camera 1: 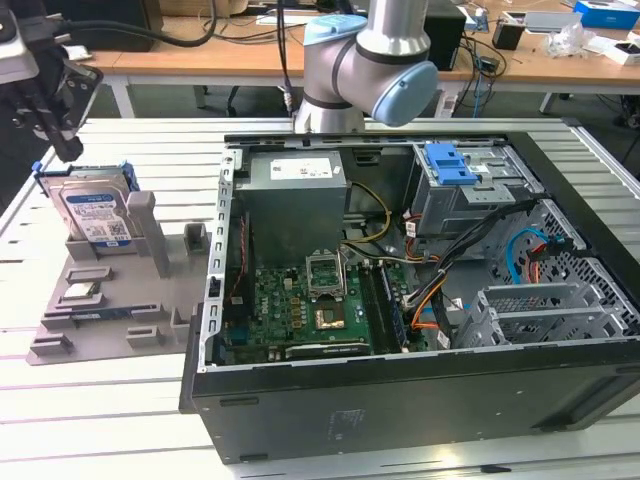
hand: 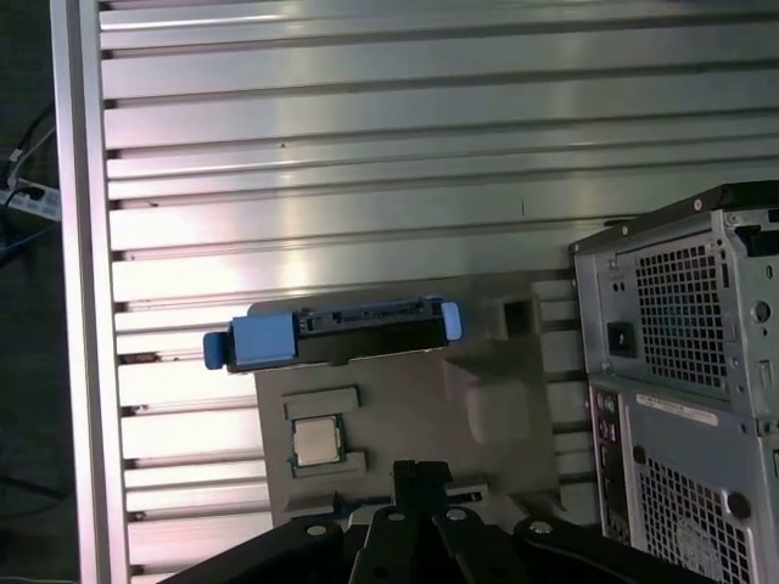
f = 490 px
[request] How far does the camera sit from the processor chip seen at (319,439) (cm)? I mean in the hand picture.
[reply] 35.2
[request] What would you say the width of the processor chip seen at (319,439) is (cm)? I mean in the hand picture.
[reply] 3.3
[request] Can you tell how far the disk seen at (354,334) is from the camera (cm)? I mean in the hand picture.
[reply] 21.8
